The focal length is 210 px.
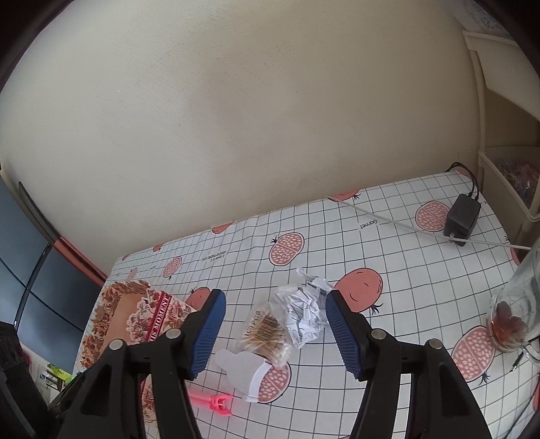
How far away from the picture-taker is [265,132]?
14.60 inches

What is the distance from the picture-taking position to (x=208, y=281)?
1.287 feet

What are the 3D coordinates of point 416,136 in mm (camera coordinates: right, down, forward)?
(284, -202, 303)

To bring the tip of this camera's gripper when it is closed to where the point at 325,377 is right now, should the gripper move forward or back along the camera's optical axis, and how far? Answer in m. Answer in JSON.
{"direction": "forward", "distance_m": 0.066}

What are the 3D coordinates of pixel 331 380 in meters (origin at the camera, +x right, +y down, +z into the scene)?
(0.066, 0.161, 0.189)

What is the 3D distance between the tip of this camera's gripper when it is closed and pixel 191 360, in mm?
72

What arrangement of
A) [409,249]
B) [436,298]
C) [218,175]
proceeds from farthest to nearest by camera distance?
1. [218,175]
2. [409,249]
3. [436,298]

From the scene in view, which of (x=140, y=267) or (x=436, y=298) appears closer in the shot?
(x=436, y=298)

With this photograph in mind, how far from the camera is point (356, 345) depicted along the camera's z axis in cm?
7.0

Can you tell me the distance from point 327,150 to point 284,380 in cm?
39.8

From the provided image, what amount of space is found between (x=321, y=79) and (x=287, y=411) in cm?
48.8

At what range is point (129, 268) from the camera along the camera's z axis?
0.640 m

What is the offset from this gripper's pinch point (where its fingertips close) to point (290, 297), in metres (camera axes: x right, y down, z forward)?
(0.016, 0.023, 0.074)

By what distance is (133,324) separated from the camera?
0.742 feet

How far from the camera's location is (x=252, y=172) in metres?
0.447

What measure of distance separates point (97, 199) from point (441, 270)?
1.025 meters

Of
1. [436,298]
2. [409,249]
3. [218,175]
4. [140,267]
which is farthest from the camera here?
[140,267]

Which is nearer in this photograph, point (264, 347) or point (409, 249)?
point (264, 347)

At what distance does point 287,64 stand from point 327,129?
14.6 cm

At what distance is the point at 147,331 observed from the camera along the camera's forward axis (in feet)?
0.791

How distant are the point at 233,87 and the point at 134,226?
65.2 cm

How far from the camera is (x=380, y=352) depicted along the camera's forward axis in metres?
0.063

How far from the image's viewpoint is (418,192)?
11.57 inches

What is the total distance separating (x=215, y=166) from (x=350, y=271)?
36.6 cm

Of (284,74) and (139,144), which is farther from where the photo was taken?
(139,144)

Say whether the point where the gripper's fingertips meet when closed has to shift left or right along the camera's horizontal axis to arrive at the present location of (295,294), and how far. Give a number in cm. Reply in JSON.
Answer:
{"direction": "right", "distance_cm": 2.1}

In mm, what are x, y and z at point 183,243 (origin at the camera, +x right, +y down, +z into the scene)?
(-251, 13, 539)
